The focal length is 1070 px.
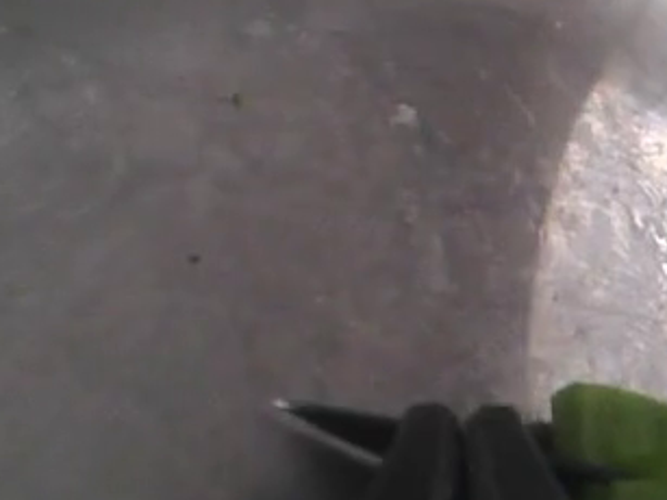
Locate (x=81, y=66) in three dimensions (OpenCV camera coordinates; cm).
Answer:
(-3.0, -2.2, 13.0)

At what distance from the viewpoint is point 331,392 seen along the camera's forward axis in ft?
0.415

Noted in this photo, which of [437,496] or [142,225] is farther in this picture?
[142,225]

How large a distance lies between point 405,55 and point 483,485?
0.074 meters

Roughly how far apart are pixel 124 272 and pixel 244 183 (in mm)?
19

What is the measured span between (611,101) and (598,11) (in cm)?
1.6

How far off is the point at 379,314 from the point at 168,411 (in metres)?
0.029

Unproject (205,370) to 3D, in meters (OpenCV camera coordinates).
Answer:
(-0.014, 0.013, 0.122)

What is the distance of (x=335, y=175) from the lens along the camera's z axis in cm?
13.9

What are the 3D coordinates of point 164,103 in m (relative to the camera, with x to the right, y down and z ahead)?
(-0.020, -0.018, 0.133)

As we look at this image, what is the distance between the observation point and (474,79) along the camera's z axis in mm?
156

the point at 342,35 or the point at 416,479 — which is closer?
the point at 416,479

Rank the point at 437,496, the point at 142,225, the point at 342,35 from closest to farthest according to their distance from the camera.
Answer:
the point at 437,496
the point at 142,225
the point at 342,35

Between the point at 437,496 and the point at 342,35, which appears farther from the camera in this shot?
the point at 342,35

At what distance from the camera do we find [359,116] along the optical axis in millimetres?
144

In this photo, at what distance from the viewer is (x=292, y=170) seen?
136mm

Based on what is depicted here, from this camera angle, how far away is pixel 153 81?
5.25 inches

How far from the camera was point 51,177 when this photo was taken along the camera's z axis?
0.123m

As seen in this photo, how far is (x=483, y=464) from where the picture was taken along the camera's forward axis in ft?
0.329

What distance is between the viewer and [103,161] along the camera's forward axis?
0.414 feet

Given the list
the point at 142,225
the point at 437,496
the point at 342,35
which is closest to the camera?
the point at 437,496

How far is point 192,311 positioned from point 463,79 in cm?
5.6

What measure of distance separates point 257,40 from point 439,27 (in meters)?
0.030
